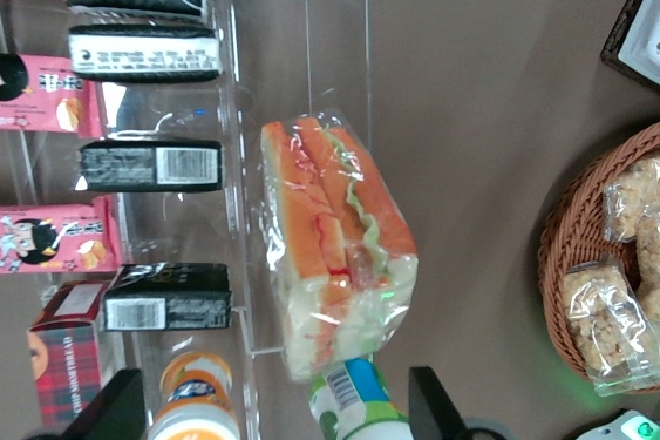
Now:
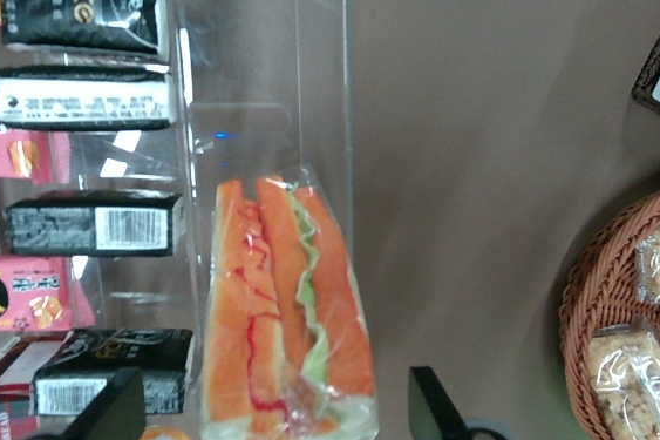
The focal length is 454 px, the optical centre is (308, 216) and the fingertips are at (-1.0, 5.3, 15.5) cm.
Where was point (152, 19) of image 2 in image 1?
out of view
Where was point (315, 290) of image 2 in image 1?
[359, 196]
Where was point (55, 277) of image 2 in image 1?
[99, 223]
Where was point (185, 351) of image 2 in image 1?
[226, 278]
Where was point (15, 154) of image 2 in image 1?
[61, 111]
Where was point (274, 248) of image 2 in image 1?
[320, 169]
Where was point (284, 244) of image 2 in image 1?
[328, 166]
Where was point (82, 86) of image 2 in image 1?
[145, 41]
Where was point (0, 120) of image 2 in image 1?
[76, 71]
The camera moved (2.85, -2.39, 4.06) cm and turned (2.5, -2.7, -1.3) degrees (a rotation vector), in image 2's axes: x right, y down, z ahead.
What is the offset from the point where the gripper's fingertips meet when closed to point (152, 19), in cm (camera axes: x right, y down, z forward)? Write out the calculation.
In image 1: out of view, so can't triangulate
Depth by eye ≈ 21.6 cm
Right of the camera = (x - centre x) * depth / focal length = (152 - 308) * 21.6 / 454 = -7.4 cm
Down from the camera = (y - centre y) * depth / focal length = (19 - 216) * 21.6 / 454 = -9.4 cm
Offset = (right, down, depth) - fingertips = (-7.4, -9.4, 21.6) - (-1.0, 5.3, 15.5) = (-6.4, -14.7, 6.1) cm
Between the fingers? no
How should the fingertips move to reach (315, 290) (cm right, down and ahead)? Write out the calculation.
In image 1: (359, 196)
Lens distortion: small
With the camera's turn undone = (359, 196) rotated by (-2.5, 2.7, 1.3) degrees = (381, 217)
Shift in y = 217 - 290 = -73 px
Pixels from centre = 217 - 216 = 1 px
Depth = (focal length * move down - pixels from centre * move ahead) / shift = (454 * (-2.39) - 1 * 4.06) / (-73) = (-1085.06 - 4.06) / (-73) = -1089.12 / (-73) = 14.9 cm
Right of the camera = (x - centre x) * depth / focal length = (315 - 308) * 14.9 / 454 = 0.2 cm
Down from the camera = (y - centre y) * depth / focal length = (290 - 216) * 14.9 / 454 = 2.4 cm
Offset = (right, down, depth) - fingertips = (0.2, 2.4, 14.9) - (-1.0, 5.3, 15.5) = (1.2, -2.9, -0.6) cm
Between the fingers? no
